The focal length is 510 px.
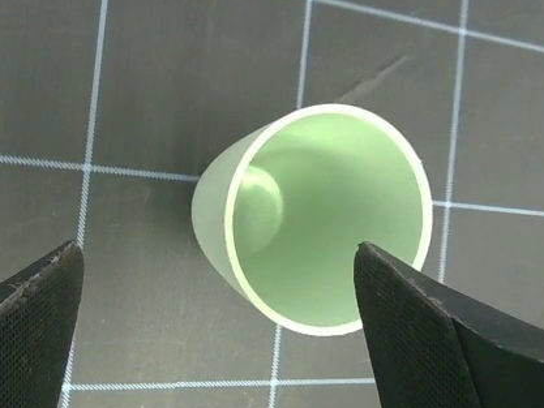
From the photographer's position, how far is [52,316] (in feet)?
0.395

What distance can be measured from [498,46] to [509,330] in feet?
0.961

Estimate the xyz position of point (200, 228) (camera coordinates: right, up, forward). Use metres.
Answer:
(-0.030, -0.010, 0.208)

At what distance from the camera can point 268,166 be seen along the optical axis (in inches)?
10.77

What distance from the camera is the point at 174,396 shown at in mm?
262

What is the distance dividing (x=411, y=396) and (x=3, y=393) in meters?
0.082

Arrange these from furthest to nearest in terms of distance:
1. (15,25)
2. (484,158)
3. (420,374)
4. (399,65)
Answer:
(484,158)
(399,65)
(15,25)
(420,374)

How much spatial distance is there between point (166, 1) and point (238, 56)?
4.6 cm

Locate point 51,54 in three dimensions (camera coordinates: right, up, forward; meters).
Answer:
(-0.106, 0.072, 0.237)

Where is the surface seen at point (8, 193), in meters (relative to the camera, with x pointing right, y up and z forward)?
(-0.124, 0.005, 0.231)

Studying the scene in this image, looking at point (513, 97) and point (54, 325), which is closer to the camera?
point (54, 325)

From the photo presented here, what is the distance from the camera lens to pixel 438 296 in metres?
0.108

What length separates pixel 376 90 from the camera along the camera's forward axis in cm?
30.3

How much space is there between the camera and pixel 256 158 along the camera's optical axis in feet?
0.883

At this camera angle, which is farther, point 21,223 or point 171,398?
point 171,398

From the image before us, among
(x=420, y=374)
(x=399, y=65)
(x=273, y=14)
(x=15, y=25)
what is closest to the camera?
(x=420, y=374)

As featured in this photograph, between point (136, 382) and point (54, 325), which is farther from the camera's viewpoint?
point (136, 382)

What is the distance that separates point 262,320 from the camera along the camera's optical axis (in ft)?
0.918

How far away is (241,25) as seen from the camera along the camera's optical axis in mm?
272

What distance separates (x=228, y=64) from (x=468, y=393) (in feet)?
0.716

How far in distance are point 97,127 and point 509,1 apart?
0.892ft

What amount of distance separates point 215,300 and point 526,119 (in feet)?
0.767

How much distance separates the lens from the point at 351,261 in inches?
8.39
